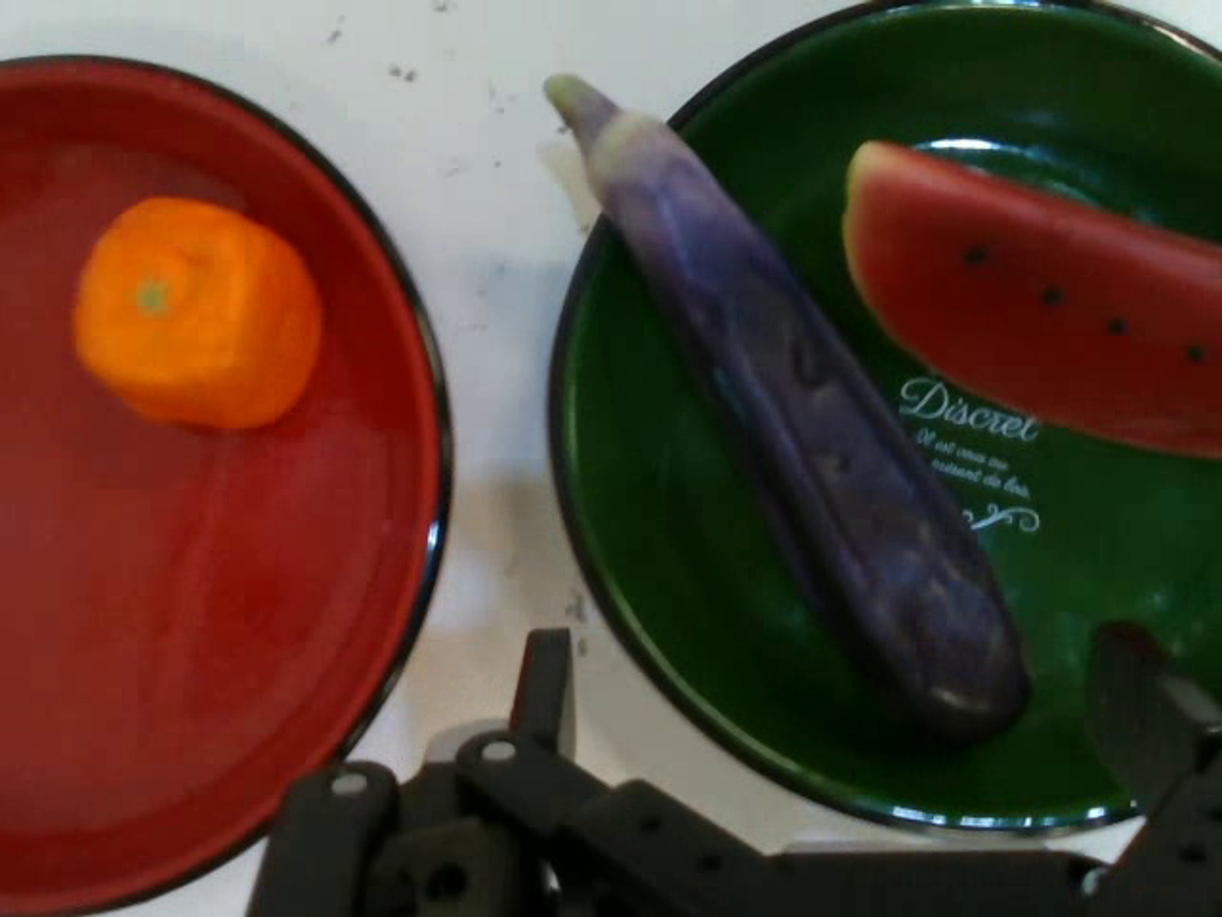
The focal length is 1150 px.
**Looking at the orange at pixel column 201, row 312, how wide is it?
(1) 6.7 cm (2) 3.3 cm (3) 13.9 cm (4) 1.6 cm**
(1)

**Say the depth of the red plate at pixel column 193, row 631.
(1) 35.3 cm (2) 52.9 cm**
(1)

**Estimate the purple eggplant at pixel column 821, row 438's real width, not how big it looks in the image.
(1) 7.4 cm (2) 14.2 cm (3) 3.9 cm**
(3)

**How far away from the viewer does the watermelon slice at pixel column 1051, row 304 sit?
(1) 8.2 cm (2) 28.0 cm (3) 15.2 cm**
(2)

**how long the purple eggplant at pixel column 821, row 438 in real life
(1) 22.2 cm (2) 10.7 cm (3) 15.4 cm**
(1)

